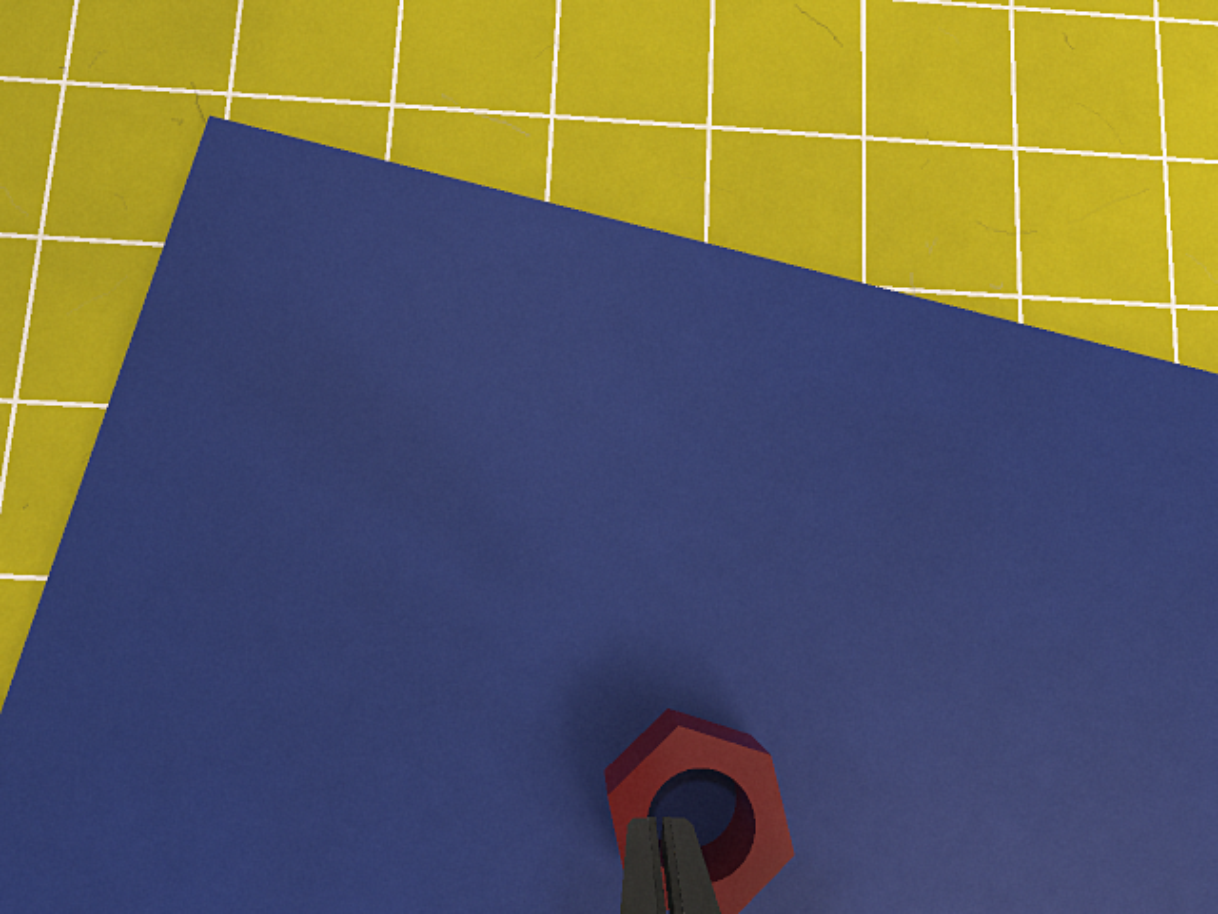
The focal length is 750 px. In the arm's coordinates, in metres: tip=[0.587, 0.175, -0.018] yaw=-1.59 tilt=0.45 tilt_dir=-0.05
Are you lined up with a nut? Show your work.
Nut: pixel (752, 817)
Where the gripper would land: (644, 785)
Error right in the picture ≈ 0.017 m
Error up in the picture ≈ -0.006 m
Picture right, in the arm's axes = (cos(yaw), sin(yaw)) = (cos(-1.59), sin(-1.59)) = (-0.019, -1.000)
Picture up, in the arm's axes = (-sin(yaw), cos(yaw)) = (1.000, -0.019)
Move = error right × picture right + error up × picture up = 0.017 × (-0.019, -1.000) + (-0.006) × (1.000, -0.019) = (-0.006, -0.017) m
Target = tip + move = (0.587, 0.175) + (-0.006, -0.017) = (0.581, 0.158) m
Distance to move = √((-0.006)² + (-0.017)²) = 0.018 m
Lined up (within 0.02 m)? 0.018 < 0.02, so yes
